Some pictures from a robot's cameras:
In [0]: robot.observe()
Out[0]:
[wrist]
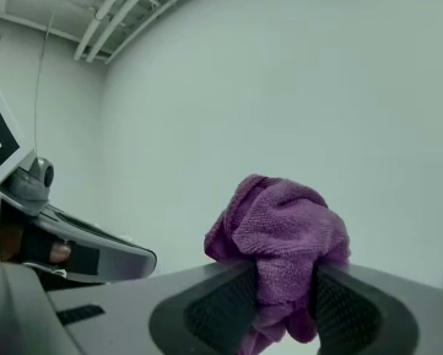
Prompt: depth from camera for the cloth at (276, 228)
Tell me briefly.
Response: About 102 mm.

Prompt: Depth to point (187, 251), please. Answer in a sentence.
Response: I'd say 1248 mm.

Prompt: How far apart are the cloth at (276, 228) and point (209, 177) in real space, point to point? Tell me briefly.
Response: Estimated: 992 mm.

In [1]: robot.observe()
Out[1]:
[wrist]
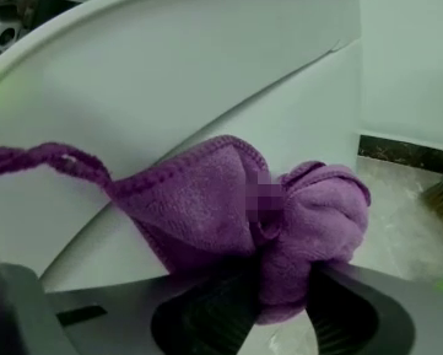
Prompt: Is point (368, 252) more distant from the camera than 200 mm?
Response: Yes

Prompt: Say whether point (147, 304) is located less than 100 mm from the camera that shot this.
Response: Yes

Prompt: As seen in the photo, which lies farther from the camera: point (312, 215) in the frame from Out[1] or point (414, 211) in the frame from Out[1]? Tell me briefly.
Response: Probably point (414, 211) in the frame from Out[1].

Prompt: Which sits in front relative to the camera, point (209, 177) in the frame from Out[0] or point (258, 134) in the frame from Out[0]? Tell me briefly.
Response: Should be point (258, 134) in the frame from Out[0].

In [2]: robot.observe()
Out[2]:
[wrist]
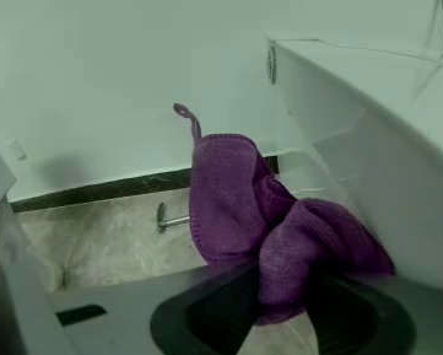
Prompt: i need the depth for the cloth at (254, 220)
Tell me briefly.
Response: About 117 mm.

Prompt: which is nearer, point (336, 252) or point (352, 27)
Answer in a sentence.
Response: Point (336, 252) sits closer.

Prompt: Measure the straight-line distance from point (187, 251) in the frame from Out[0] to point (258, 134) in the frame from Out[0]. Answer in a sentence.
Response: They're about 893 mm apart.

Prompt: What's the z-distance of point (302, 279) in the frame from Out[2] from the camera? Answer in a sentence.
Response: It's about 90 mm away.

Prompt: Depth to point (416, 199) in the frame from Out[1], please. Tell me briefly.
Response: Estimated at 331 mm.

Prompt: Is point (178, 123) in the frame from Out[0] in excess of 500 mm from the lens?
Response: Yes

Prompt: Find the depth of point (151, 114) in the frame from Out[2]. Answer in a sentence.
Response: Point (151, 114) in the frame from Out[2] sits about 610 mm away.

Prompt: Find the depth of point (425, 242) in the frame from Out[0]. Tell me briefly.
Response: About 384 mm.

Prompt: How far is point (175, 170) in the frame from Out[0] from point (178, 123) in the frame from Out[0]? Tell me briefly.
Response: Somewhere around 315 mm.

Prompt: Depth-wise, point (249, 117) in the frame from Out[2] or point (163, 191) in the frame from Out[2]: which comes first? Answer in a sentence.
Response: Point (249, 117) in the frame from Out[2] is nearer.

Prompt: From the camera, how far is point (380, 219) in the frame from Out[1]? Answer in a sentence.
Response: Its depth is about 366 mm.

